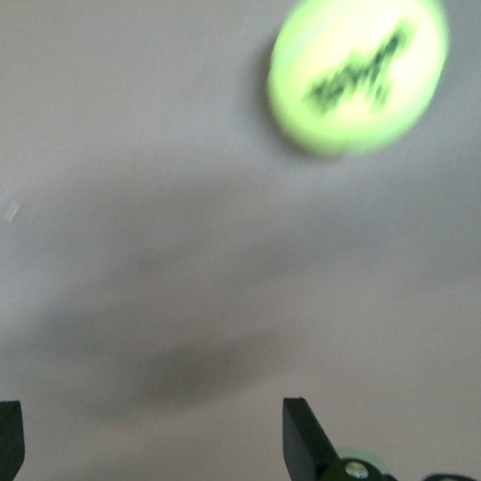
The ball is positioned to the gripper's right.
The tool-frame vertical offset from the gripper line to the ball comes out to 5.2 inches up.
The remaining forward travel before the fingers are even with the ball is 0.4 inches.
